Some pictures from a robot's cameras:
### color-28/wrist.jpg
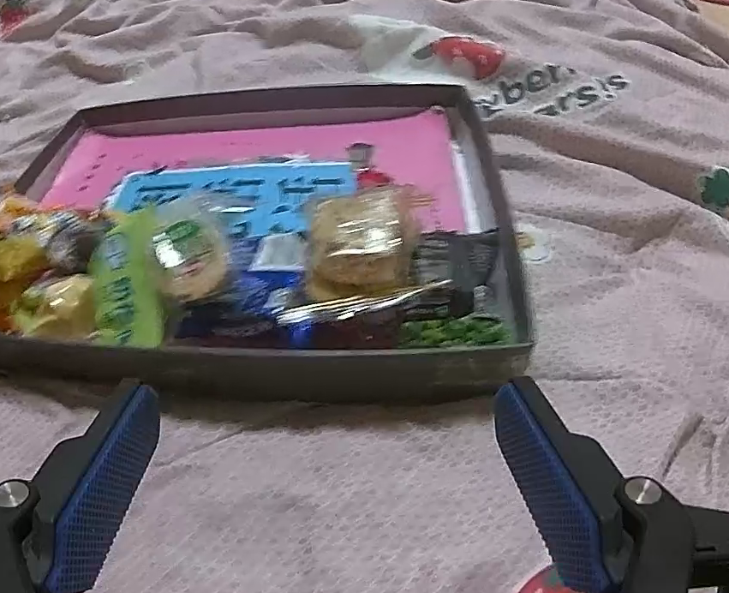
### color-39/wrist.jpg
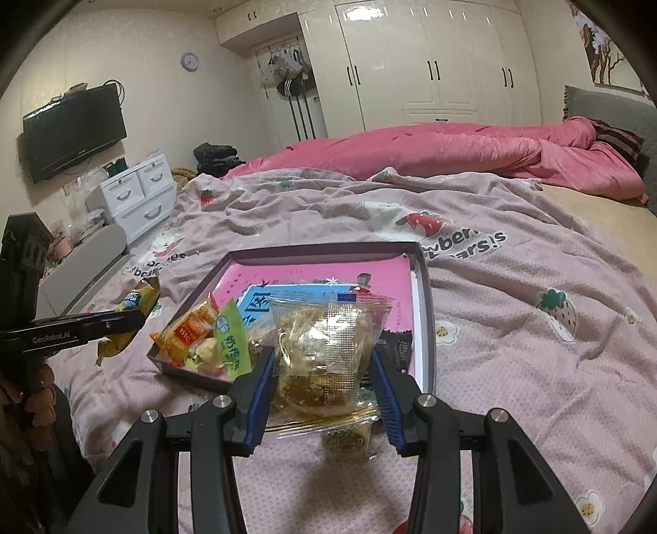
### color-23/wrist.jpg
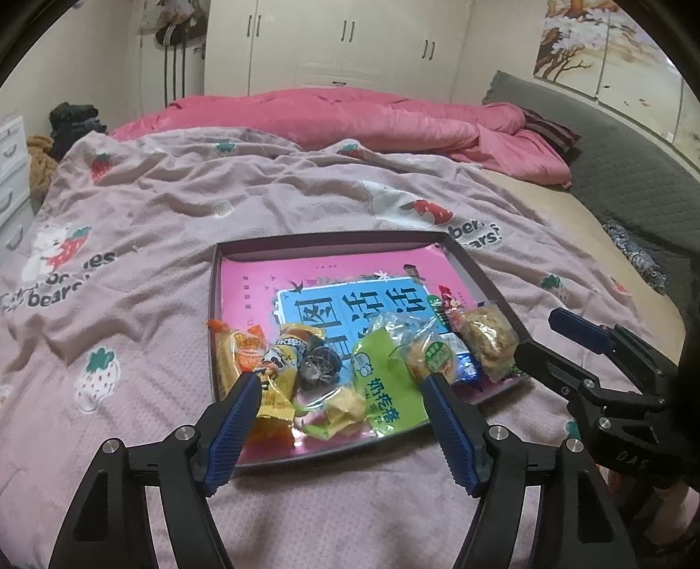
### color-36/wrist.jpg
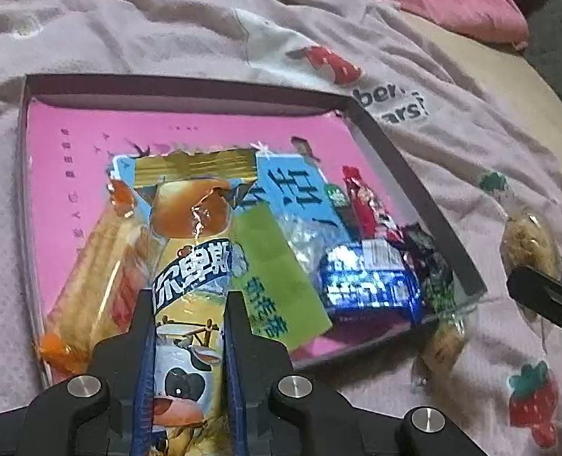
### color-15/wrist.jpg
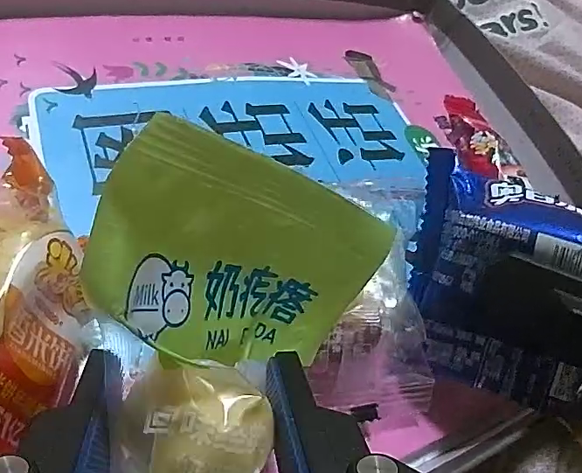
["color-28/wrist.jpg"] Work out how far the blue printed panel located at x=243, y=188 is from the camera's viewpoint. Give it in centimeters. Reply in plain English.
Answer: Somewhere near 31.8 cm.
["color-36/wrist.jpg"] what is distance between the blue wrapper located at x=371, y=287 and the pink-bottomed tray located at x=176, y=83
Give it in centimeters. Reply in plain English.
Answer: ~20.8 cm
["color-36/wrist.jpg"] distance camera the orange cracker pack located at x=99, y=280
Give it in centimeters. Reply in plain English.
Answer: Depth: 17.1 cm.
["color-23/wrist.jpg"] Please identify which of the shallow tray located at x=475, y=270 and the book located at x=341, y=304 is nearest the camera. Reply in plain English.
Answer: The book is the nearer one.
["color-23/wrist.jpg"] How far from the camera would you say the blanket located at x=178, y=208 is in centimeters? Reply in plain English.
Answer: I'd say 33.8 cm.
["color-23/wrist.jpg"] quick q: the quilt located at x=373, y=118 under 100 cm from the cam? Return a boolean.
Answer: True
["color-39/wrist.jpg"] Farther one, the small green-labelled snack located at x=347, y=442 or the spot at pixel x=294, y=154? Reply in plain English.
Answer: Farther: the spot at pixel x=294, y=154
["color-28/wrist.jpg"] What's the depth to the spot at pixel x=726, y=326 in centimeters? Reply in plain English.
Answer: That's 21.1 cm.
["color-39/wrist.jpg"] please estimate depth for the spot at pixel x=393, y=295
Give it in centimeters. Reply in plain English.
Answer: Estimated at 28.6 cm.
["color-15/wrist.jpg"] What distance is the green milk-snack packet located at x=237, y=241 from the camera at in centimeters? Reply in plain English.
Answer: That's 9.9 cm.
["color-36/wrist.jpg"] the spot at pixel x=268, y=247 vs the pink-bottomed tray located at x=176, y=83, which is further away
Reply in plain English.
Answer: The pink-bottomed tray located at x=176, y=83 is the more distant one.
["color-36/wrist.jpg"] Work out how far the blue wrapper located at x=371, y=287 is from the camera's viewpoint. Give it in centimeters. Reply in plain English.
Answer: Roughly 25.1 cm from the viewpoint.
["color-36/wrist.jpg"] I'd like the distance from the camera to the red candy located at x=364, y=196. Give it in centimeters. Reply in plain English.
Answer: About 31.1 cm.
